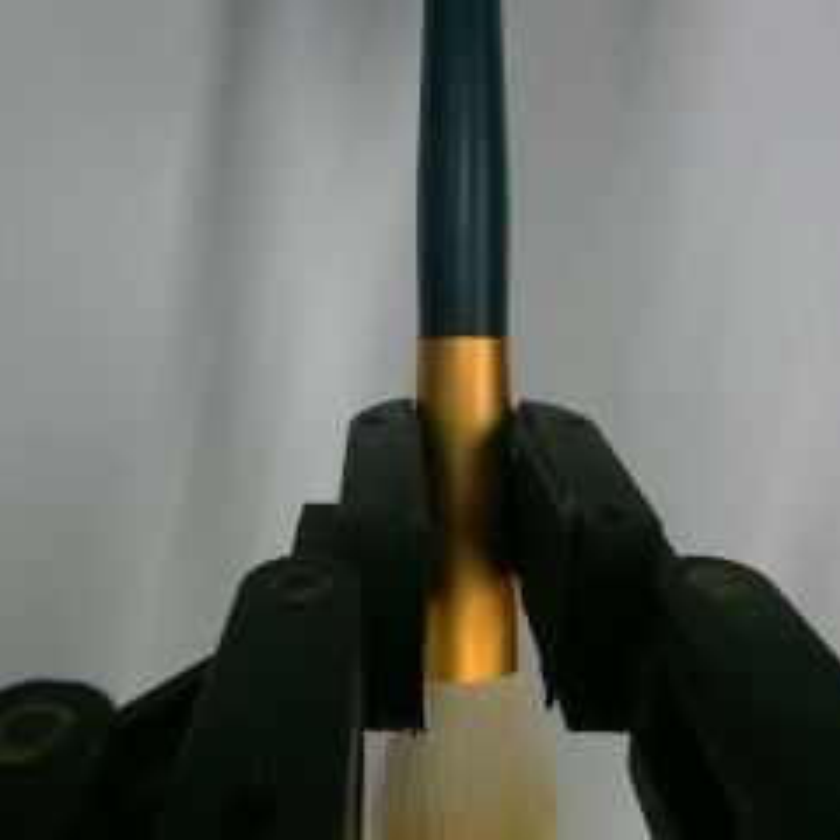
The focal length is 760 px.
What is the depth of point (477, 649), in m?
0.083
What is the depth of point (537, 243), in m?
0.178
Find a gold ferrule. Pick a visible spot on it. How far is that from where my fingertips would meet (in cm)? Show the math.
Where the fingertips would meet: at (461, 463), depth ≈ 11.2 cm
Gold ferrule: at (460, 362), depth ≈ 8.2 cm
Forward = object depth - fingertip depth = 8.2 - 11.2 = -3.0 cm
Right of the fingertips ≈ -0.2 cm
Down from the fingertips ≈ -1.3 cm
Distance = √(forward² + right² + down²) = √((-3.0)² + (-0.2)² + (-1.3)²) = 3.3 cm
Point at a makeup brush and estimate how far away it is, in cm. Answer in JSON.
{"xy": [467, 789], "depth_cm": 8.0}
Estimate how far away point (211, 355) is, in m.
0.162
